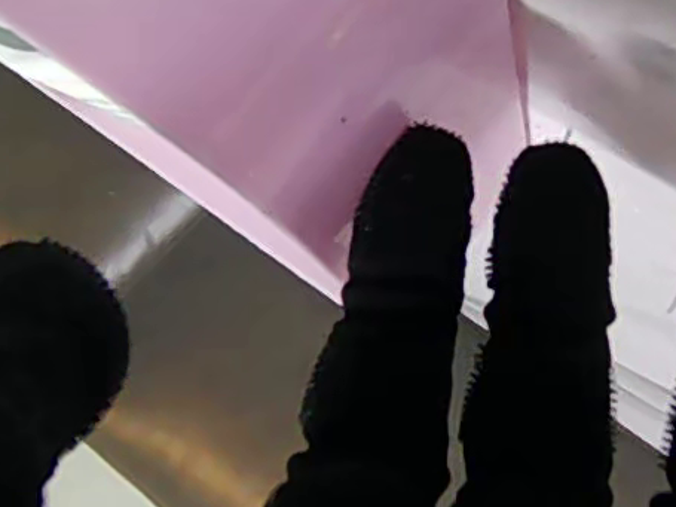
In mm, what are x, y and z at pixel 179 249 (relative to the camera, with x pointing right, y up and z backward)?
(-94, 3, -526)

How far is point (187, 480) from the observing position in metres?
0.463

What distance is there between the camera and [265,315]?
0.494 metres

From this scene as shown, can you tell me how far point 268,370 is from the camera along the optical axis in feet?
1.572

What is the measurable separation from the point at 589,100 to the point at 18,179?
0.486m

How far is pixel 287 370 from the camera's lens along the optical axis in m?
0.477

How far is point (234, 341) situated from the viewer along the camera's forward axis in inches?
19.33

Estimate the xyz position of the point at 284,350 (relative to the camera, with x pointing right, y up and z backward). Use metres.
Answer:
(-0.028, -0.055, -0.482)

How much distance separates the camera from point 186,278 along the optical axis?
0.515 m

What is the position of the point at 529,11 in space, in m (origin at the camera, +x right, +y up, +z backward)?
(0.037, 0.047, -0.152)

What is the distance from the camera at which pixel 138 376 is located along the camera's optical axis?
1.618 ft

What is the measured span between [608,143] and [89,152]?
18.10 inches

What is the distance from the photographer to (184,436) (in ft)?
1.553

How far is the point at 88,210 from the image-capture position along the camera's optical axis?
1.811ft
